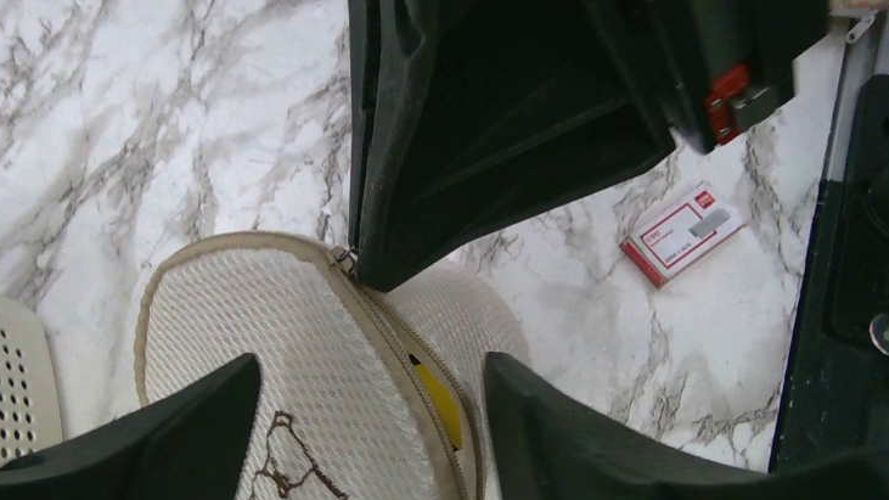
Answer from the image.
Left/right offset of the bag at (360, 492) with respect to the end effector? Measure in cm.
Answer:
0.3cm to the left.
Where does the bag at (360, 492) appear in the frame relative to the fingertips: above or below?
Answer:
Below.
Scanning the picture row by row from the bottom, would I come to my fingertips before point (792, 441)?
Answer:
No.
